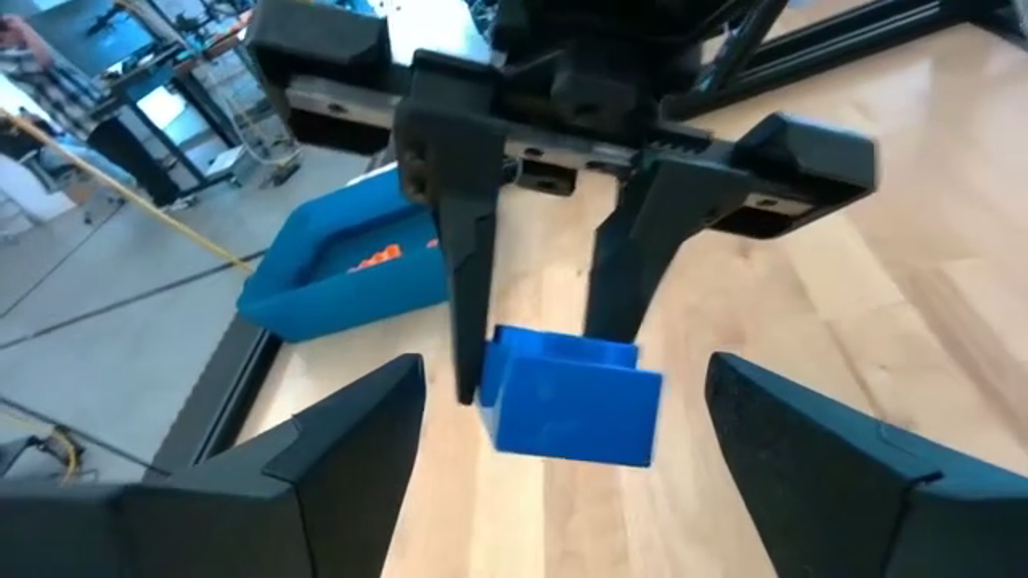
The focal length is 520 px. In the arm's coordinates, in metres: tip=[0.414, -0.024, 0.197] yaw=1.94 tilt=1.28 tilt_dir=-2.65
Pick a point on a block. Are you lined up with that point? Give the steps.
Block: at (572, 398)
Spot straight below the gripper: (566, 384)
Offset right in the picture ≈ 0.000 m
Offset up in the picture ≈ -0.004 m
Picture right, in the arm's axes = (cos(yaw), sin(yaw)) = (cos(1.94), sin(1.94)) = (-0.361, 0.933)
Picture up, in the arm's axes = (-sin(yaw), cos(yaw)) = (-0.933, -0.361)
Move = offset right · picture right + offset up · picture up = 0.000 · (-0.361, 0.933) + (-0.004) · (-0.933, -0.361) = (0.004, 0.001) m
New position = tip + move = (0.414, -0.024) + (0.004, 0.001) = (0.418, -0.023) m
Length of the move = √(0.004² + 0.001²) = 0.004 m
Lined up (within 0.02 m)? 0.004 < 0.02, so yes
